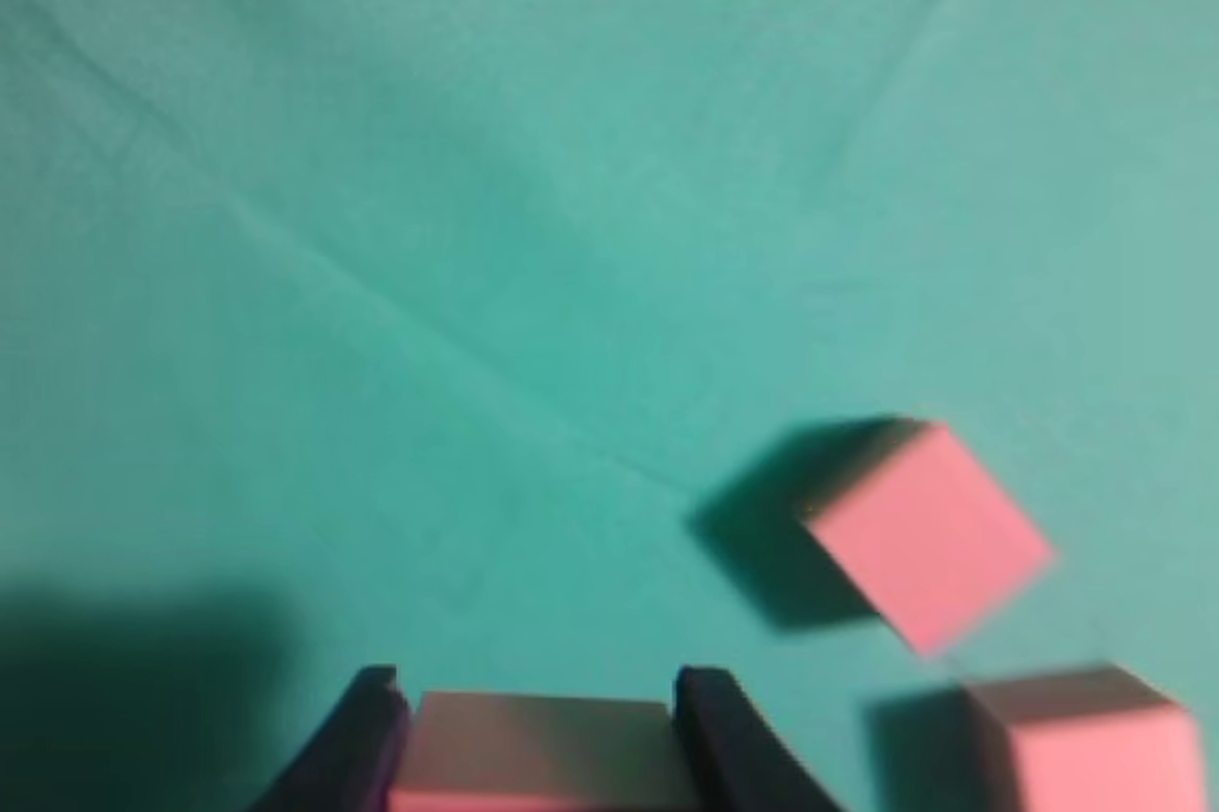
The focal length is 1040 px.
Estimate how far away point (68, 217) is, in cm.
23.1
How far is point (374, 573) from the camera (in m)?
0.227
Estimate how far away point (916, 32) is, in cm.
21.1
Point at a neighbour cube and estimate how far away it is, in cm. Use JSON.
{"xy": [925, 531], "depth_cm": 18.9}
